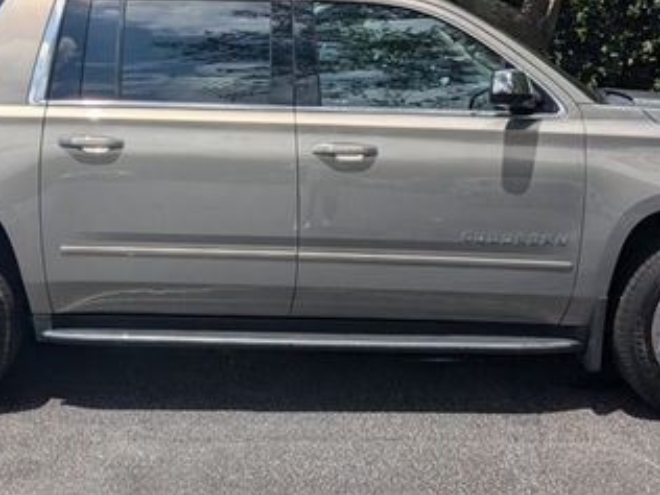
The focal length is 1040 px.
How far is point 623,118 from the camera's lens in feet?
14.5

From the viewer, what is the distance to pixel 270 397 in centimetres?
478

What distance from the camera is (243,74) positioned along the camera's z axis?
4.41 meters

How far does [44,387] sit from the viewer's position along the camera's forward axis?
15.9ft

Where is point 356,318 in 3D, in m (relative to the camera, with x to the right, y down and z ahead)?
(0.11, 0.30, 4.49)

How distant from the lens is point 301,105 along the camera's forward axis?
4.36m

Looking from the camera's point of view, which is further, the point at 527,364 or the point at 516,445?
the point at 527,364

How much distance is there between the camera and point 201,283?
4.39m

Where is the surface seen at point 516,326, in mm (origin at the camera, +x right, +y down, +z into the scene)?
(797, 335, 4561)

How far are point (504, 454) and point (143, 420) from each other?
1.51 metres

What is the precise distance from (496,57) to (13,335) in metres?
2.39

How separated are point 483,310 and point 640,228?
0.76 metres

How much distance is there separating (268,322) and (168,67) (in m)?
1.18

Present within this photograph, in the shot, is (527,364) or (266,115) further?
(527,364)

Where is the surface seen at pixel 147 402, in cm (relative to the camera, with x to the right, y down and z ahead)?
(-82, 69, 470)

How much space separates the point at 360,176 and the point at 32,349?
2.15 metres

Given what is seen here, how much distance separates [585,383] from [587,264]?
850 mm

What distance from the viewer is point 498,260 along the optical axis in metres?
4.39

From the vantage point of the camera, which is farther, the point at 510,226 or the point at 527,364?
the point at 527,364

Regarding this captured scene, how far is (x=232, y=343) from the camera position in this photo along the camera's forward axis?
14.5 ft

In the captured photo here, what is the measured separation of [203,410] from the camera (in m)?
4.61
